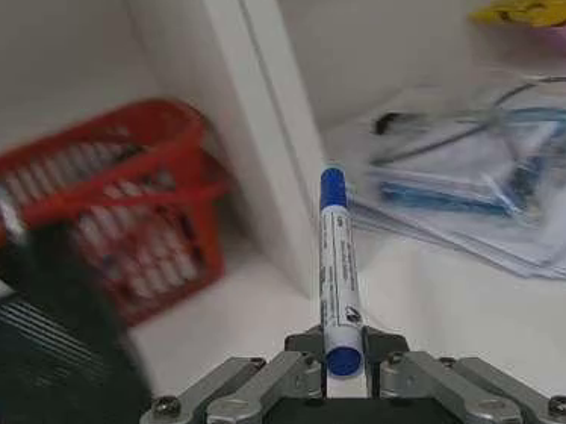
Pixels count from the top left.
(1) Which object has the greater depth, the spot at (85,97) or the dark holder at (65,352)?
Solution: The spot at (85,97).
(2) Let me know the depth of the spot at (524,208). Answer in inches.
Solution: 14.3 inches.
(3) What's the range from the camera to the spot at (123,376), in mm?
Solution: 319 millimetres.
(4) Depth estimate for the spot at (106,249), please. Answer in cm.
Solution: 39.1 centimetres.
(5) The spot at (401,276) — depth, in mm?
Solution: 378 millimetres.
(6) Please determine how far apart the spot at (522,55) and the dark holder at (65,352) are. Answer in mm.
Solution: 584 millimetres.
